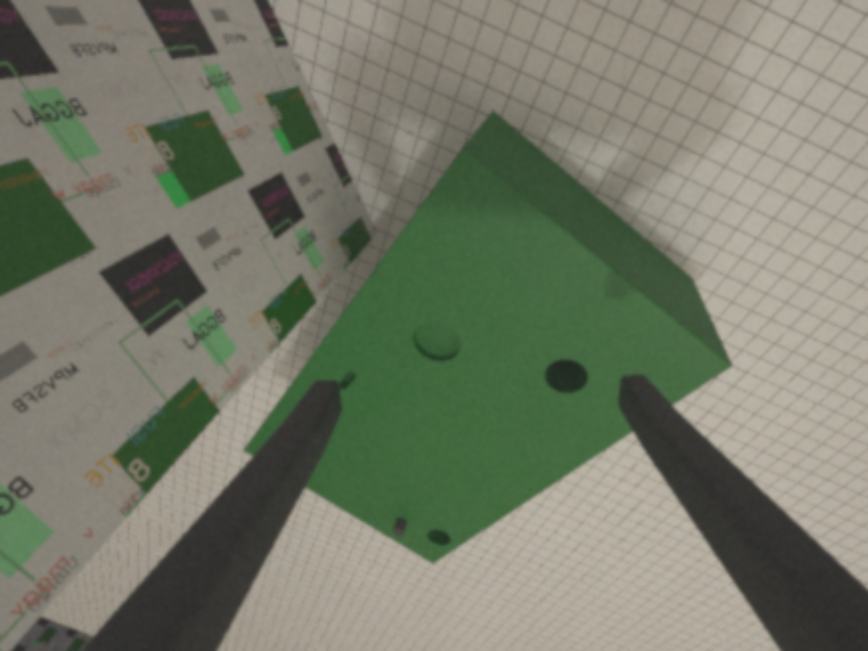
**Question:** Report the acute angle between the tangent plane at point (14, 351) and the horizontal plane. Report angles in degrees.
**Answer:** 90 degrees.

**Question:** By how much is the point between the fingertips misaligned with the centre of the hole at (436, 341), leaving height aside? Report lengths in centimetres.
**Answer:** 4.0cm.

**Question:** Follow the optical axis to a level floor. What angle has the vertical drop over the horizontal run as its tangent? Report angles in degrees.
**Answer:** 53 degrees.

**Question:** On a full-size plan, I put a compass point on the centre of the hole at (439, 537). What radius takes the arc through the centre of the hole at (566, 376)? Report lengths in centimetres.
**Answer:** 14.2cm.

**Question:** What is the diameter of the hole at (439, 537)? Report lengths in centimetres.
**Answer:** 1.4cm.

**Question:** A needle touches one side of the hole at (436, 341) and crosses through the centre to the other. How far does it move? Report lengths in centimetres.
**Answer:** 2.1cm.

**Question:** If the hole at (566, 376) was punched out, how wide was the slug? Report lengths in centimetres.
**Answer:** 1.8cm.

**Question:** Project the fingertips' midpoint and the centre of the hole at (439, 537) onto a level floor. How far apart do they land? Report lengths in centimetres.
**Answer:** 17.1cm.

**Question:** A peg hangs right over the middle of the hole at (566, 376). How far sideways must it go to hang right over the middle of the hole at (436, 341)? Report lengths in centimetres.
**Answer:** 5.7cm.

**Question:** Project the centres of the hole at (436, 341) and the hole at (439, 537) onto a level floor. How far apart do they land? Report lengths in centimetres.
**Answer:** 14.0cm.

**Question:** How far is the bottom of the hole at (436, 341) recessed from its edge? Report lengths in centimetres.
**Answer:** 0.4cm.

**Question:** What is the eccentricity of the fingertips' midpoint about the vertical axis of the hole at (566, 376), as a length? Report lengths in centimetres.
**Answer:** 4.8cm.

